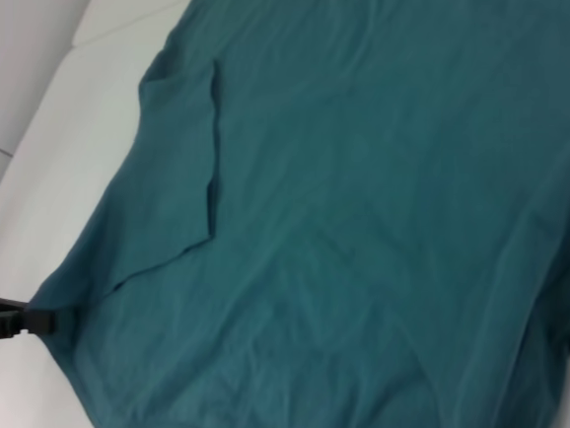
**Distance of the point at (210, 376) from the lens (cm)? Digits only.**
36.6

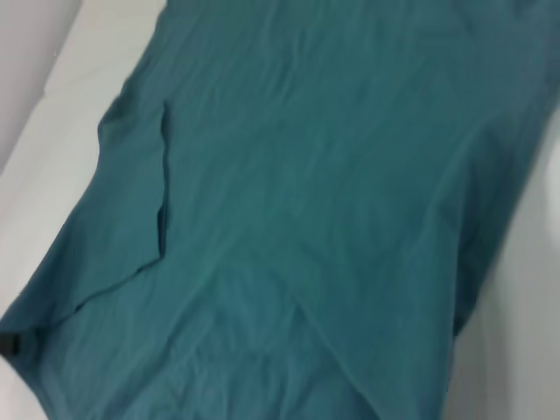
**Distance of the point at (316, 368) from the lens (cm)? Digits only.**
28.1

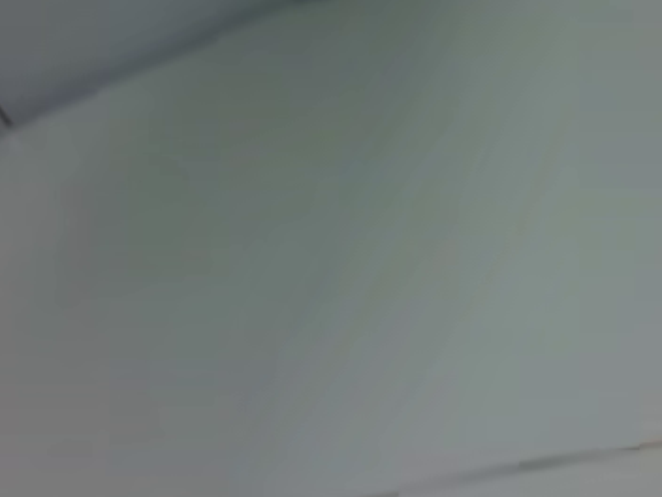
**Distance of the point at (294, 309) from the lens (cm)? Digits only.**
58.4

